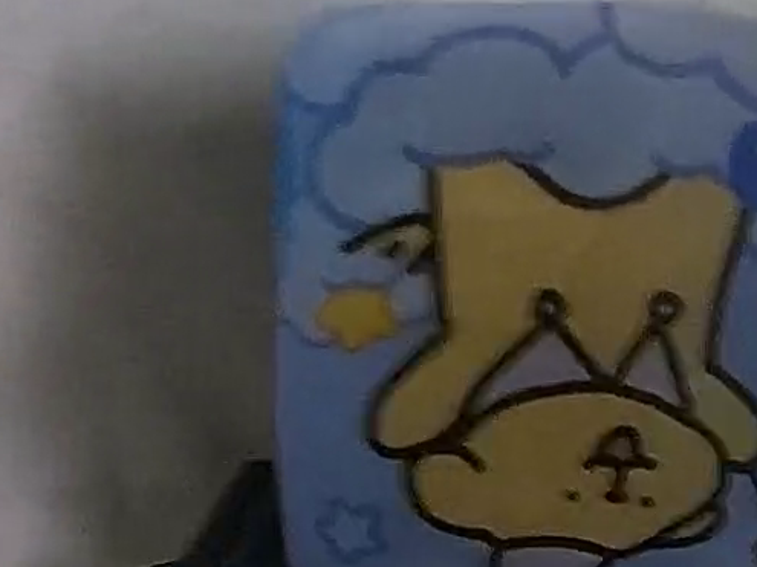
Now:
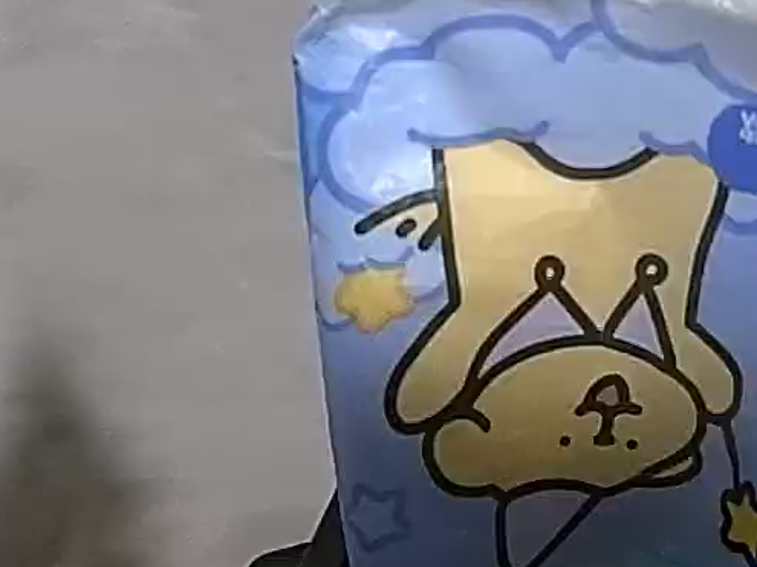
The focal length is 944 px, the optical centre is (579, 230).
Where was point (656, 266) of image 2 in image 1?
moved
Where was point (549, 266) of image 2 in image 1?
moved
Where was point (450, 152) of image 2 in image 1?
moved
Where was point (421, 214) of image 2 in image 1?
moved
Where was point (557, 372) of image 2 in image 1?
moved
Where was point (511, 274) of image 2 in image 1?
moved
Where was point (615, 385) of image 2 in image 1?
moved
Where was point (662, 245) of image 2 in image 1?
moved
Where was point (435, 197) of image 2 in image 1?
moved
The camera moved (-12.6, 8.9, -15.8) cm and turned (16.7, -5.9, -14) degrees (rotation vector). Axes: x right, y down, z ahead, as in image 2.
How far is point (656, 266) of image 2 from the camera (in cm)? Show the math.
In image 1: it moved, so can't triangulate
Depth: about 7.7 cm
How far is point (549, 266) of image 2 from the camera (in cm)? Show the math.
In image 1: it moved, so can't triangulate
Depth: about 7.8 cm
